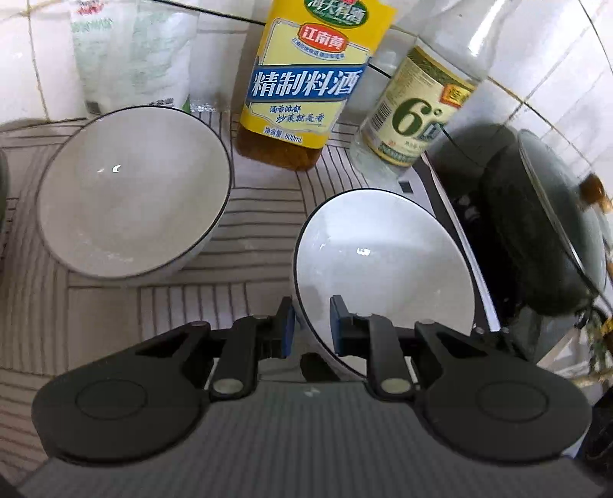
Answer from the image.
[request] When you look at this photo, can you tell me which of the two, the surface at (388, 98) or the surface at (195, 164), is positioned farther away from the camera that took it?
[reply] The surface at (388, 98) is the farther one.
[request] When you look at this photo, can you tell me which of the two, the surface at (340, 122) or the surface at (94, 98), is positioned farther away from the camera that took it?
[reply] The surface at (340, 122) is the farther one.
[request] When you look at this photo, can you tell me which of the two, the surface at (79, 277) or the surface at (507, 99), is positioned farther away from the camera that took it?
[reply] The surface at (507, 99) is the farther one.
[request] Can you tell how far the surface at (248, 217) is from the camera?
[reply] That's 0.214 meters.
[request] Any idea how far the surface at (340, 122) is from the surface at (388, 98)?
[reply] 0.094 meters
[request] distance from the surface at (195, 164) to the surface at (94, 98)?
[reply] approx 0.104 meters
